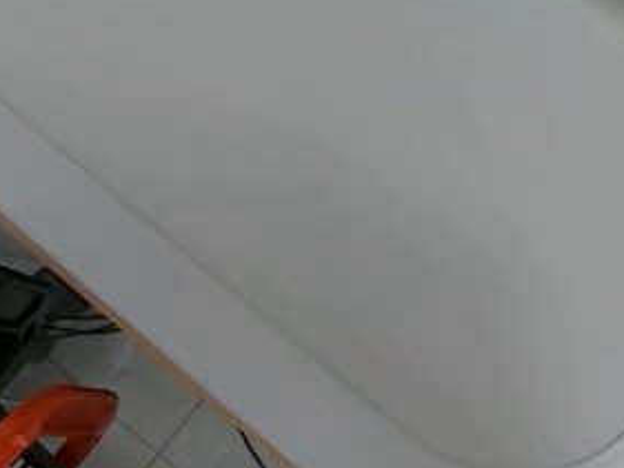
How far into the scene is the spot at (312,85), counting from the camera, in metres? 0.229 m
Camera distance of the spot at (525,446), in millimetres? 200 mm
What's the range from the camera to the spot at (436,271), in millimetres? 213 mm
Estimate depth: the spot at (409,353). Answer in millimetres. 209 mm
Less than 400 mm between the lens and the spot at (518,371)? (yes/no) Yes
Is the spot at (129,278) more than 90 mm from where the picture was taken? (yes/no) Yes
